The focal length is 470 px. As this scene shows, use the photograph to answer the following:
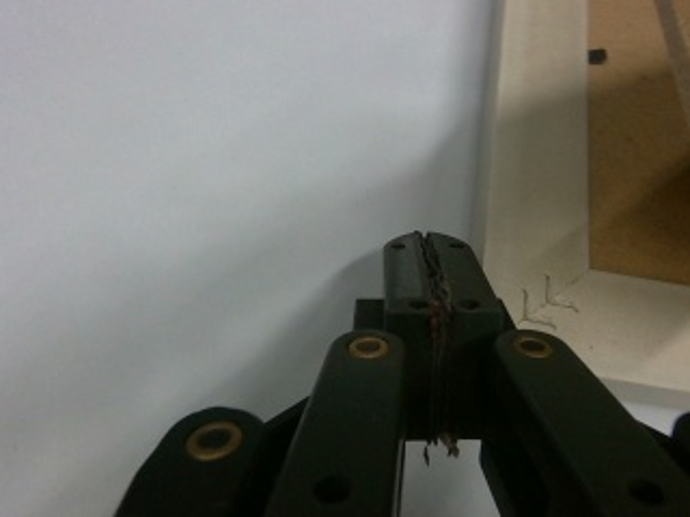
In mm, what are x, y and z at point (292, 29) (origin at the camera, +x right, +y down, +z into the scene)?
(-17, -74, 151)

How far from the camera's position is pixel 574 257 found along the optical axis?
4.64 inches

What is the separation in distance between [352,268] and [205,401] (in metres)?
0.046

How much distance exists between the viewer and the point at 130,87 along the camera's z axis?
0.144 metres

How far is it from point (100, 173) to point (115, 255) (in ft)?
0.085

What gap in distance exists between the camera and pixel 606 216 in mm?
123

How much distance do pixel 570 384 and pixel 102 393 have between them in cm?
9.9

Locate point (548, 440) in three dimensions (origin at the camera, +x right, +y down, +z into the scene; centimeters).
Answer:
(2.5, 2.2, 5.4)

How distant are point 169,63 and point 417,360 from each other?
0.122 metres

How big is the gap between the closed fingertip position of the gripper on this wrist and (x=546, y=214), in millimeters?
42

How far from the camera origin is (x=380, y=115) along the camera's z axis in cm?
13.7

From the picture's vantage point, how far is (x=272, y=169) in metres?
0.131

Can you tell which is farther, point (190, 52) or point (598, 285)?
point (190, 52)

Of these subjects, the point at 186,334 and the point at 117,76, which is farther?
the point at 117,76

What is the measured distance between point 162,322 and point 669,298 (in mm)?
127

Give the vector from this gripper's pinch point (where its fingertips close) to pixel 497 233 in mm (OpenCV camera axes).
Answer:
(19, -8, 1)

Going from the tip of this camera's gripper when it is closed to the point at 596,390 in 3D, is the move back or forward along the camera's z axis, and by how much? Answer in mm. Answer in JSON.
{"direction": "back", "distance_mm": 49}

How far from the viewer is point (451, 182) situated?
128 millimetres

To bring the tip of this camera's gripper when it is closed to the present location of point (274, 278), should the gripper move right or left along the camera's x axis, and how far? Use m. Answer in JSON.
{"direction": "left", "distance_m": 0.035}

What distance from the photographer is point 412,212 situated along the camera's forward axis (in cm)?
12.4

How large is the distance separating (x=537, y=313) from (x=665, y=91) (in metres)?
0.097

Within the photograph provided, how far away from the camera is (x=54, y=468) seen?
0.342 feet

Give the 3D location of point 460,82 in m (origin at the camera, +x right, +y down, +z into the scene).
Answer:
(0.035, -0.054, 0.140)

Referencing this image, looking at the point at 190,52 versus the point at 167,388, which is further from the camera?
the point at 190,52

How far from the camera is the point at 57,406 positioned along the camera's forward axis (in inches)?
4.30
